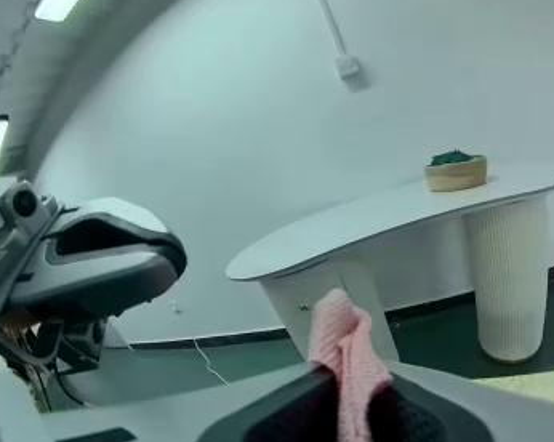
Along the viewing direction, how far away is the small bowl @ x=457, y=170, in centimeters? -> approximately 58.8 cm
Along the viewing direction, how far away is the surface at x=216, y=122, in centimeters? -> approximately 129.3 cm
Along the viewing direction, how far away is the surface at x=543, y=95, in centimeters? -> approximately 59.3 cm
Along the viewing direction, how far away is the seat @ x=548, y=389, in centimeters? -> approximately 20.9 cm
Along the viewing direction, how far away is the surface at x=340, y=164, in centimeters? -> approximately 109.5 cm
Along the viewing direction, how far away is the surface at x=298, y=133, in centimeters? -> approximately 113.5 cm
